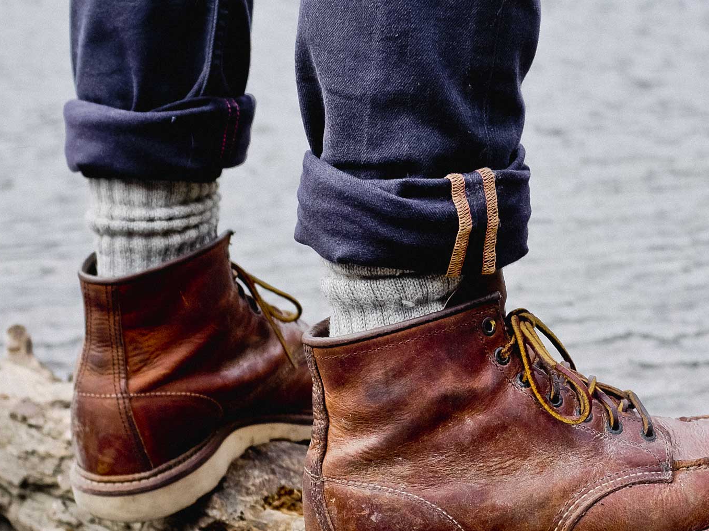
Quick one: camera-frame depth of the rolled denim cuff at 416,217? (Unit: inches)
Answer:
35.1 in
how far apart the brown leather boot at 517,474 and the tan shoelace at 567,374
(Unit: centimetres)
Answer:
7.5 cm
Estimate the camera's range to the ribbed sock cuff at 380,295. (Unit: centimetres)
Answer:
94.4 cm
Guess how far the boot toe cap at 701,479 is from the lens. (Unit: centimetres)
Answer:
98.6 cm
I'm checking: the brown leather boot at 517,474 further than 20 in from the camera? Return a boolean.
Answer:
True
